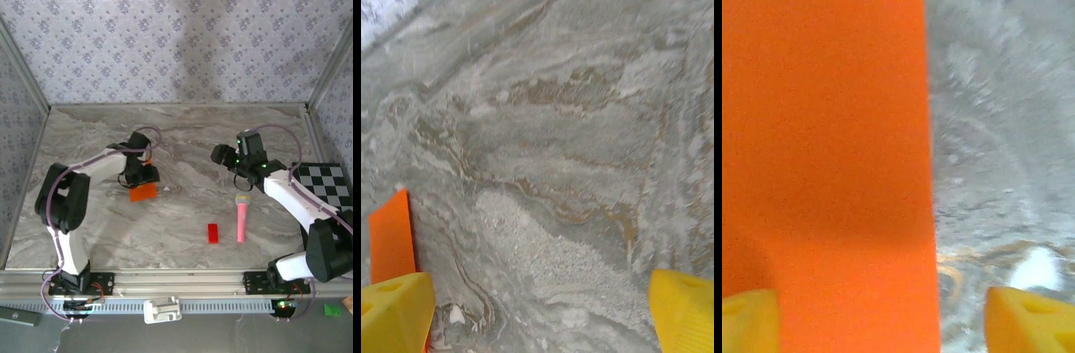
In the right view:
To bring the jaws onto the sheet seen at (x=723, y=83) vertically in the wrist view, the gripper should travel 4.8 centimetres up.
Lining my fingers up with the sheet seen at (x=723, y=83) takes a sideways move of 3.4 centimetres to the left.
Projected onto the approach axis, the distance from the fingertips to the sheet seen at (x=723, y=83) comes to 1.7 centimetres.
